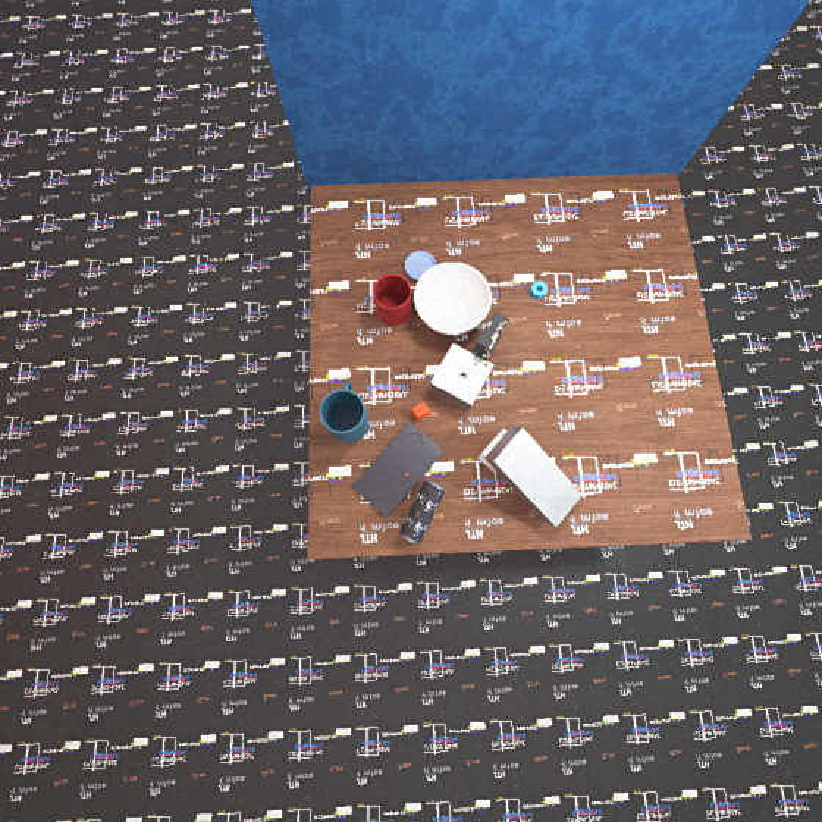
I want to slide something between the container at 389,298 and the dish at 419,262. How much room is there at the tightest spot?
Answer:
5.0 centimeters
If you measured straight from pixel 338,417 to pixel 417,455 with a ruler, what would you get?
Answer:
20.8 centimeters
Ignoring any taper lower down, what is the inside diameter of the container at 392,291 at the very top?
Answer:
8.1 centimeters
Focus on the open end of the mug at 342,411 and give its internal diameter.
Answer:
8.7 centimeters
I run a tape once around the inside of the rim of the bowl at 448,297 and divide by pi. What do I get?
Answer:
17.1 centimeters
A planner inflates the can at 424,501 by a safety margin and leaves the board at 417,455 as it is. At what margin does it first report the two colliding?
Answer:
1.3 centimeters
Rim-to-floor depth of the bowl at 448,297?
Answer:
7.3 centimeters
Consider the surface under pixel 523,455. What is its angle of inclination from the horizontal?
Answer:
26°
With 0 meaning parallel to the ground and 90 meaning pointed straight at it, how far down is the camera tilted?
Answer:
76°
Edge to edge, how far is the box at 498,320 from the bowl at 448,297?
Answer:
1.7 centimeters
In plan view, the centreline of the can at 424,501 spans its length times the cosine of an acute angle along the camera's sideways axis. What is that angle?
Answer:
64°
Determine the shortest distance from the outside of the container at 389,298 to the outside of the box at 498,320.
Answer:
18.6 centimeters
